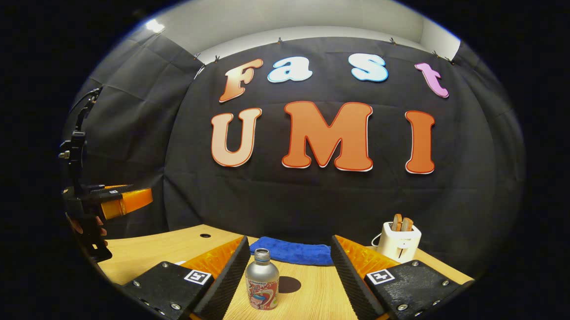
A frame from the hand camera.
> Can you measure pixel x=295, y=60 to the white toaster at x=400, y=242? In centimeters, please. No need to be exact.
about 102 centimeters
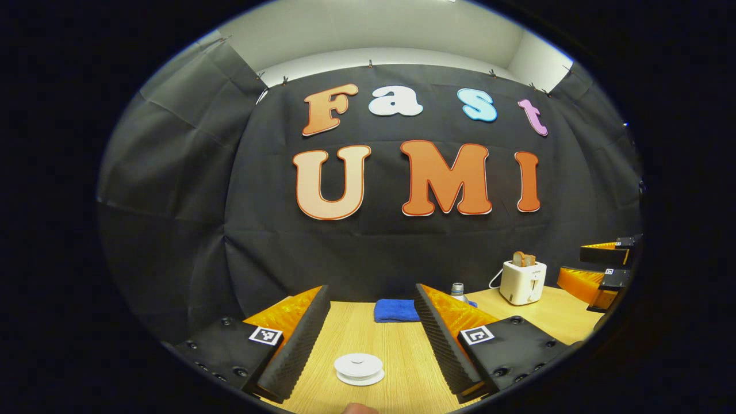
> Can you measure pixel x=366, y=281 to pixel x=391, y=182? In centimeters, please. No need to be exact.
about 44 centimeters
